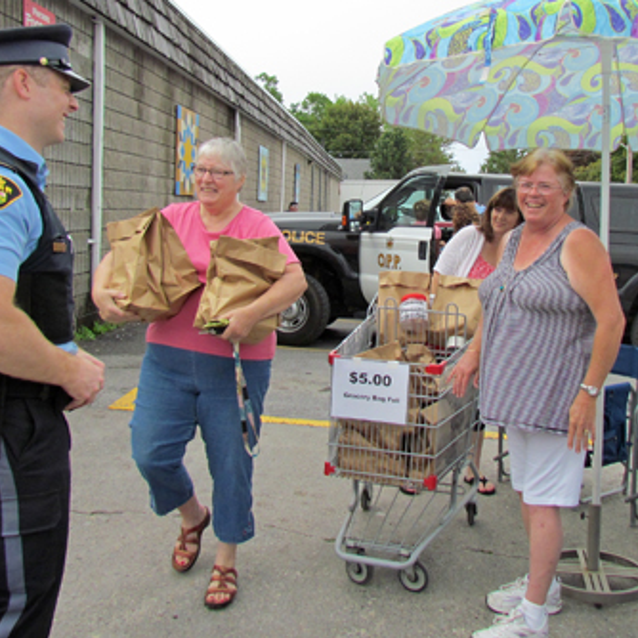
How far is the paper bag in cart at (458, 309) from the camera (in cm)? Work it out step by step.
Endpoints: (445, 275), (445, 346)
True span ≈ 34.6 cm
Apparent span = 346 − 275 = 71 px
Focal length ≈ 730 px
Depth = focal length × true span ÷ apparent span = 730 × 34.6 ÷ 71 = 355.7 cm
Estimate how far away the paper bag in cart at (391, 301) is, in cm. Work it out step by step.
Endpoints: (404, 271), (404, 343)
True span ≈ 35.3 cm
Apparent span = 343 − 271 = 72 px
Depth = focal length × true span ÷ apparent span = 730 × 35.3 ÷ 72 = 357.9 cm
